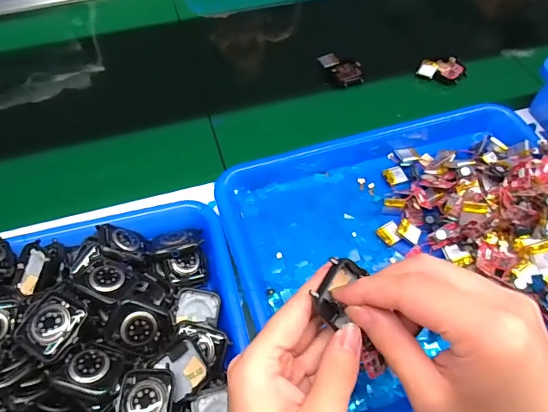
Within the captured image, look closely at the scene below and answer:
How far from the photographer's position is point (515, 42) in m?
1.179

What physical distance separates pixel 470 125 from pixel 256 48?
777 mm

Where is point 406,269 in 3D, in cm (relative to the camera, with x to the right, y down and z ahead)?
(7.1, 3.4, 22.2)

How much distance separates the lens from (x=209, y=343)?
303 millimetres

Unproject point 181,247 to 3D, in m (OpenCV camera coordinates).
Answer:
(-0.078, 0.034, 0.340)

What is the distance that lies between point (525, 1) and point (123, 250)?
1.301 m

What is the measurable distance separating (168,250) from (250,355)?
0.151 meters

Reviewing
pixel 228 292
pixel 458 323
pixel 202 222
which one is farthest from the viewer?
pixel 202 222

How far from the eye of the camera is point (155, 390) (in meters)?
0.274

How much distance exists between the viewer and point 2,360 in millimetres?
259

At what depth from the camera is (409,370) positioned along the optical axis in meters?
0.213

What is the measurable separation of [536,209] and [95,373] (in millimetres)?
364

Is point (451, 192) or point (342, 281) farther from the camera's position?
point (451, 192)

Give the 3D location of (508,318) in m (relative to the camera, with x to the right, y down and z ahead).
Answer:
(0.101, 0.049, 0.183)

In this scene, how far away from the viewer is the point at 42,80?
2.200 ft

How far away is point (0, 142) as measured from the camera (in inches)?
37.46

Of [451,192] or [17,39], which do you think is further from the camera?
[17,39]

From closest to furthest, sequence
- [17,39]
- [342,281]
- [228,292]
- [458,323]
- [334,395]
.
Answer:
[458,323], [334,395], [342,281], [228,292], [17,39]

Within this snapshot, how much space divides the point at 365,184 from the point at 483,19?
106.9cm

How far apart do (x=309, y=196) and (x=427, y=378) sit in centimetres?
22.1

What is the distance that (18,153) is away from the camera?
3.239 feet

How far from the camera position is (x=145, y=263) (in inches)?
13.79

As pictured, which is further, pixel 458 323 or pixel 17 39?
pixel 17 39
